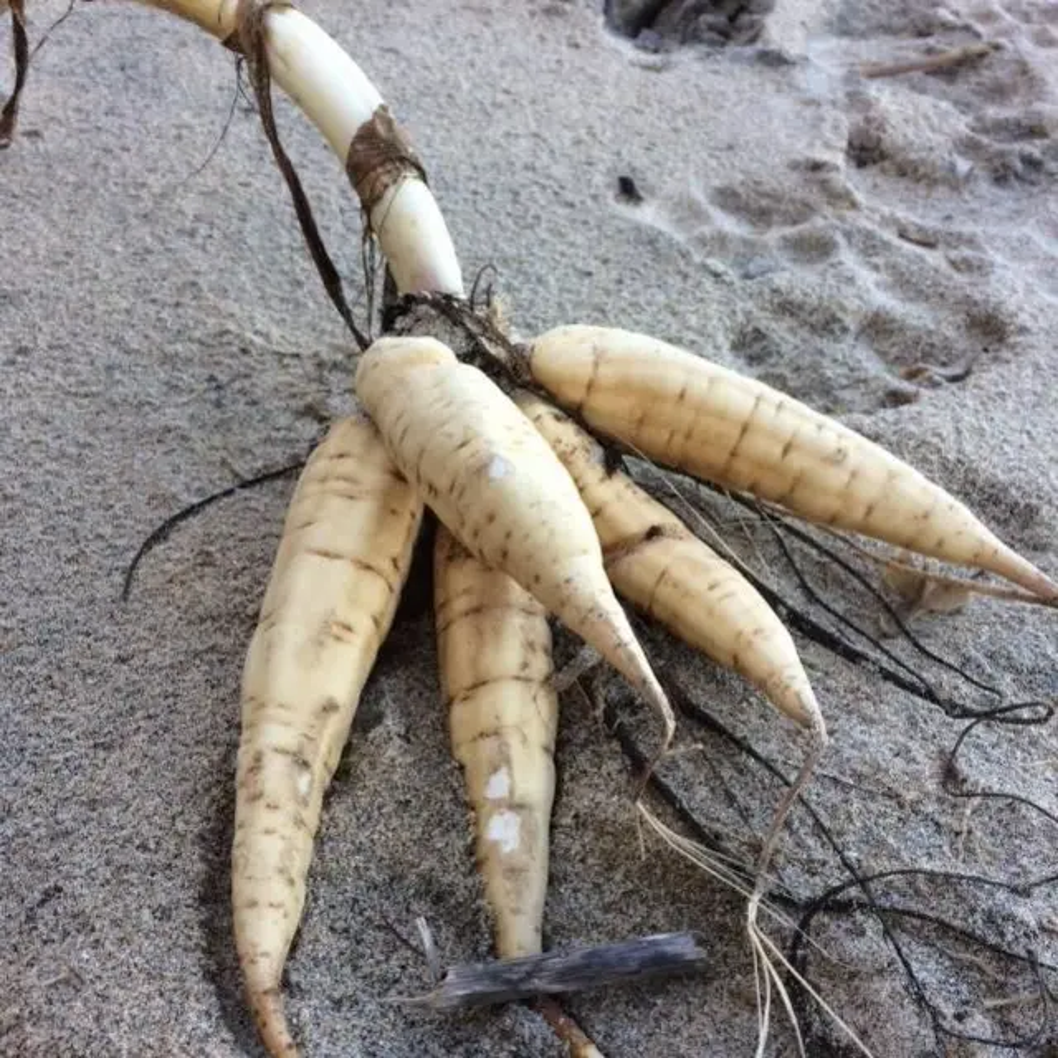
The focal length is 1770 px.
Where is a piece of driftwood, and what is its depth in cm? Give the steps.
Location: (564, 972)
Edges: (412, 999), (700, 949)
Span in pixels = √((700 - 412)² + (999 - 949)²) = 292 px
Physical span ≈ 6.5 cm
Distance from the camera = focal length · physical span / span in pixels = 1770 · 6.5 / 292 = 39.4 cm
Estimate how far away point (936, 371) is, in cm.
58.3
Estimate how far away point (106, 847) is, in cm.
41.3
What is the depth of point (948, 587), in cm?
47.9
